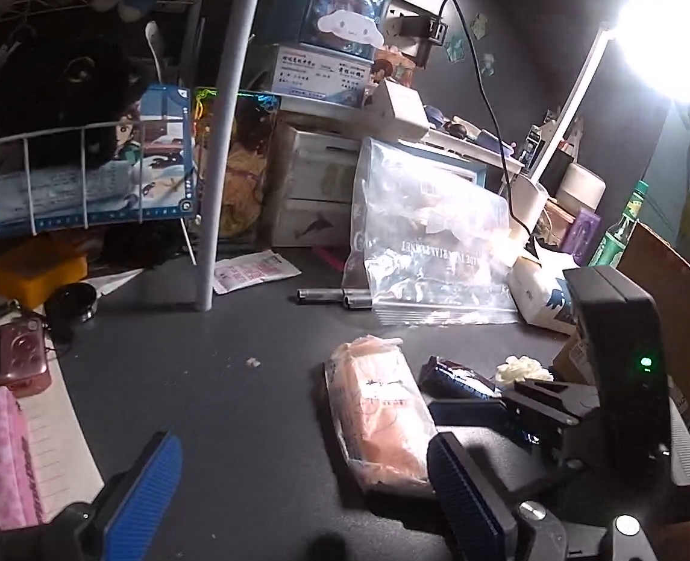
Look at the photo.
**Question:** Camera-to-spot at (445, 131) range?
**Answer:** 40.5 centimeters

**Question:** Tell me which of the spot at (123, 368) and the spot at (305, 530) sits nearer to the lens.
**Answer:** the spot at (305, 530)

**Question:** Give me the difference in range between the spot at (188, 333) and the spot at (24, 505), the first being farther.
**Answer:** 15.7 centimeters

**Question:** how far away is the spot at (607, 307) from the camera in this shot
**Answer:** 10.5 centimeters

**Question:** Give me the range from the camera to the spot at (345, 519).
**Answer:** 16.5 centimeters

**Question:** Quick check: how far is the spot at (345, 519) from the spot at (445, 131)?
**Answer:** 40.4 centimeters

